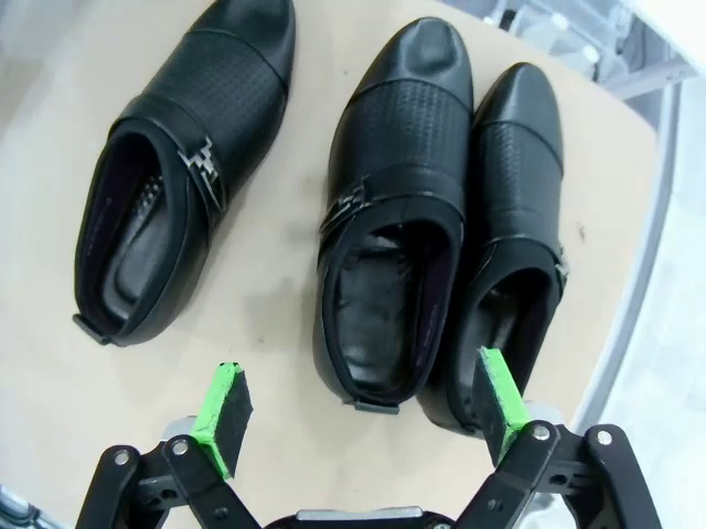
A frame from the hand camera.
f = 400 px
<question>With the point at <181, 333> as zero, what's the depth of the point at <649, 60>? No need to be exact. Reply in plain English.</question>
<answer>876 mm behind.</answer>
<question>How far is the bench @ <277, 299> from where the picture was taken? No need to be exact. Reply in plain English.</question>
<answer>290 mm from the camera.</answer>
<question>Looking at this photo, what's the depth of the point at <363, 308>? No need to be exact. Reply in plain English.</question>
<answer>Its depth is about 265 mm.</answer>
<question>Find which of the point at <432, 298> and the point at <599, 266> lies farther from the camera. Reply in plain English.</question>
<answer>The point at <599, 266>.</answer>
